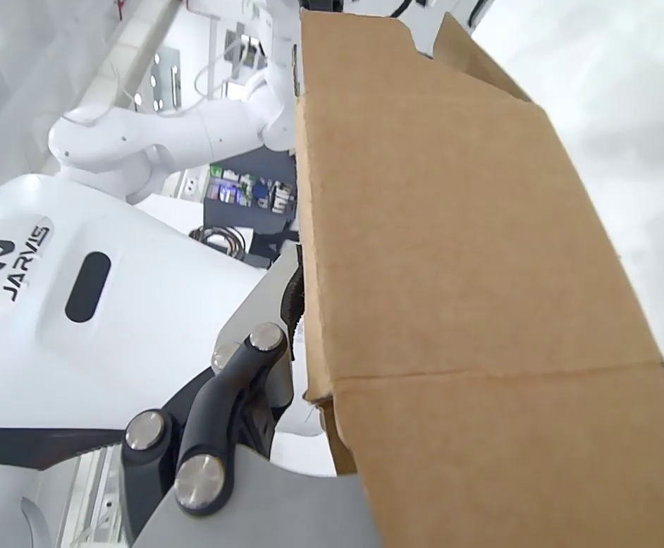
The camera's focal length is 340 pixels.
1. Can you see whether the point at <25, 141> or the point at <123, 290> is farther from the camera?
the point at <25, 141>
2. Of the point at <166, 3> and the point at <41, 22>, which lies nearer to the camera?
the point at <41, 22>
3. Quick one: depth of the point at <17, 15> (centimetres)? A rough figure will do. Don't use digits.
three hundred forty-two centimetres
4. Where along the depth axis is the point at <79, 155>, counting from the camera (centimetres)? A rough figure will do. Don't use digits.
forty-two centimetres
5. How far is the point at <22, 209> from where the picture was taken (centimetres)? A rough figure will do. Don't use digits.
thirty-one centimetres
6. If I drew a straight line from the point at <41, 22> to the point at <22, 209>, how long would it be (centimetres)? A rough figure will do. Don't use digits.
five hundred sixty-three centimetres
